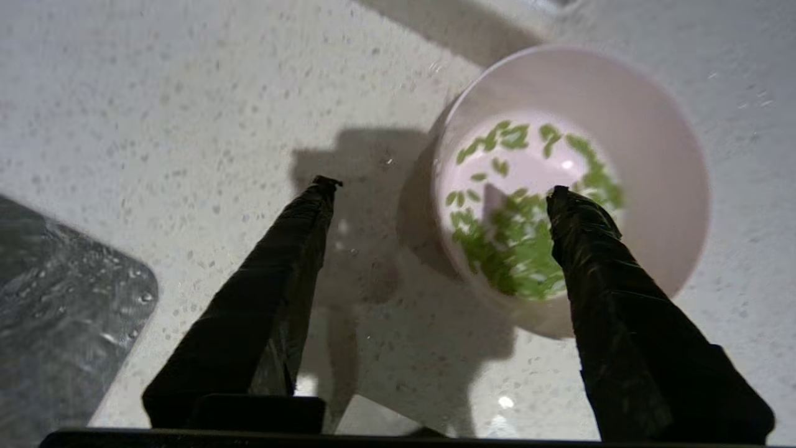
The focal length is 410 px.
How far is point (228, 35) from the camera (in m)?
0.18
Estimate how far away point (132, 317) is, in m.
0.17
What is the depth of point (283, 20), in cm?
18.8
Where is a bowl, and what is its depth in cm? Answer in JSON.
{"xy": [559, 103], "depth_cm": 18.2}
